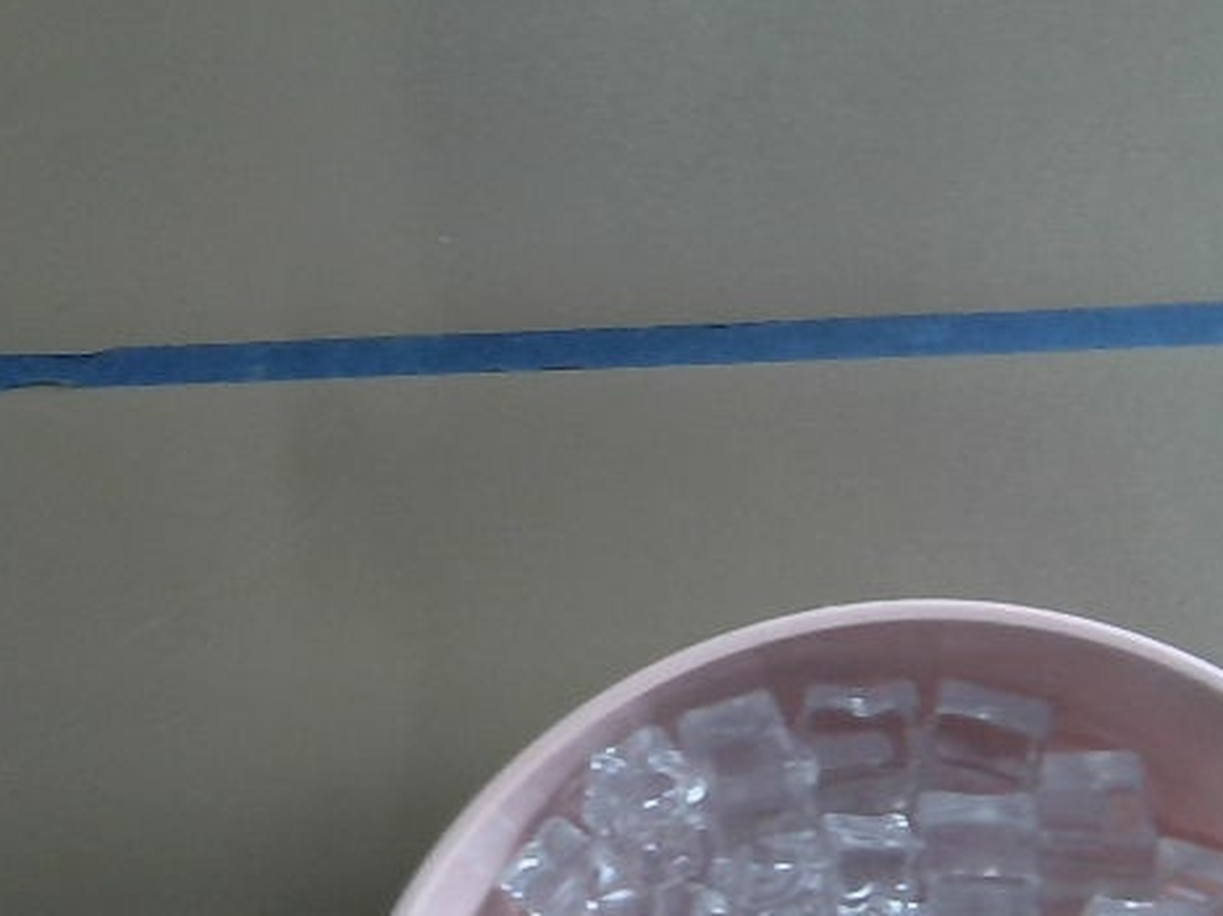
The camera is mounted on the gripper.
width (the ice located at (854, 725)) = 2.1 centimeters
the ice located at (854, 725) distance from viewpoint = 25.2 centimeters
